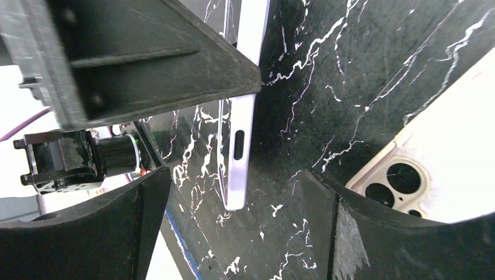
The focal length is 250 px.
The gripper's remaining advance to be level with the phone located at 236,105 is 2.8 cm.
